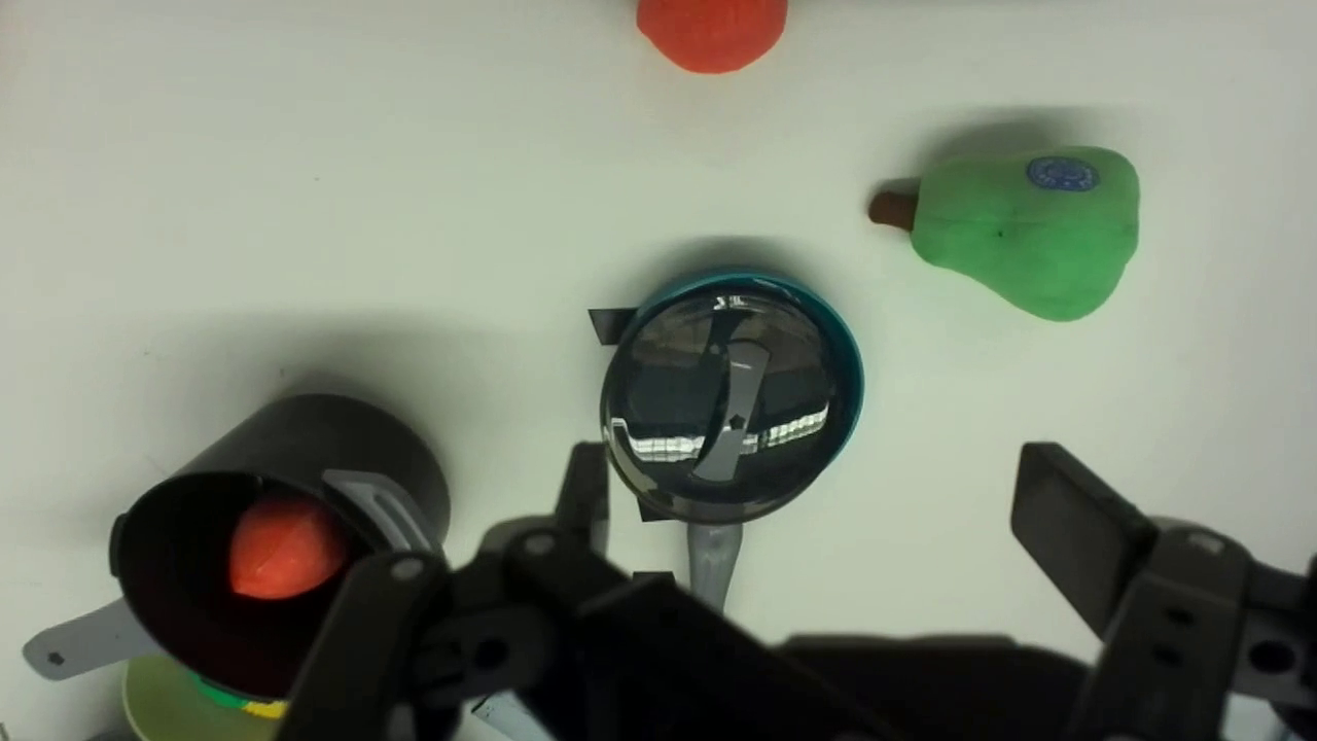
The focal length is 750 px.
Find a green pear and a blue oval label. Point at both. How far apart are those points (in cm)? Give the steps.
Green pear: at (1030, 243), depth ~ 28.5 cm
Blue oval label: at (1063, 173), depth ~ 28.1 cm
Difference in the image plane ~ 2.8 cm
Depth difference = 28.5 - 28.1 = 0.4 cm
Distance = sqrt(difference in the image plane**2 + depth difference**2) = sqrt(2.8**2 + 0.4**2) = 2.8 cm
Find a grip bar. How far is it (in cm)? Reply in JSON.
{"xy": [733, 415], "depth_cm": 33.6}
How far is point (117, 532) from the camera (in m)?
0.29
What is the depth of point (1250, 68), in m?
0.31
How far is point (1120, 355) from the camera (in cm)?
36.5
